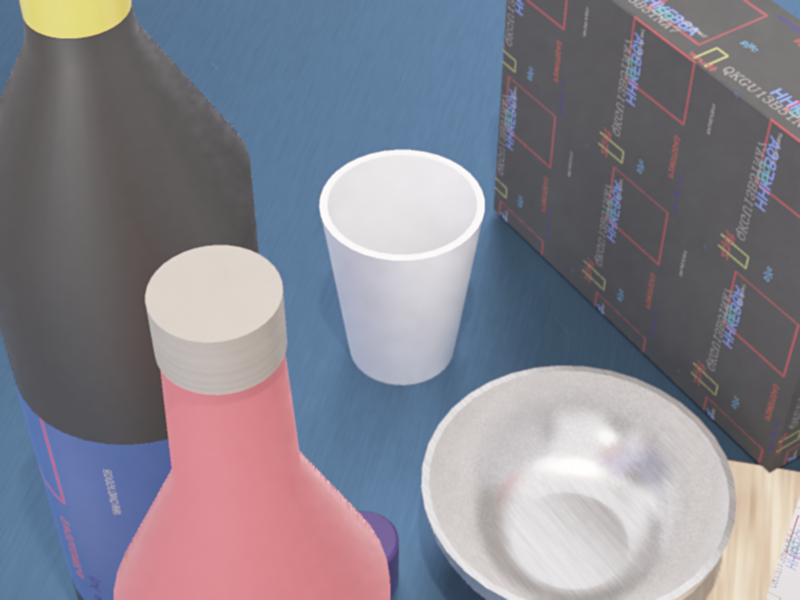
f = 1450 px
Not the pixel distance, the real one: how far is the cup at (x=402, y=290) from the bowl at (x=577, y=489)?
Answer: The Euclidean distance from the cup at (x=402, y=290) to the bowl at (x=577, y=489) measures 11.8 cm.
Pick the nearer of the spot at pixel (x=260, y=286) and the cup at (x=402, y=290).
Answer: When the spot at pixel (x=260, y=286) and the cup at (x=402, y=290) are compared by distance to the camera, the closer is the spot at pixel (x=260, y=286).
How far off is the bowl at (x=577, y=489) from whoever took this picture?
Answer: The camera is separated from the bowl at (x=577, y=489) by 64.6 cm.
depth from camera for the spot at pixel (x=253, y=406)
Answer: The depth at the spot at pixel (x=253, y=406) is 32.6 cm.
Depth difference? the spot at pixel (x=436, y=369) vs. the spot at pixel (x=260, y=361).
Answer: Taking the spot at pixel (x=260, y=361) as the reference, the spot at pixel (x=436, y=369) is farther away by 38.0 cm.
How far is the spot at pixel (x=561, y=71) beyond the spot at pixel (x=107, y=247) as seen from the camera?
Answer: The camera's distance to the spot at pixel (x=561, y=71) is greater than its distance to the spot at pixel (x=107, y=247) by 25.4 cm.
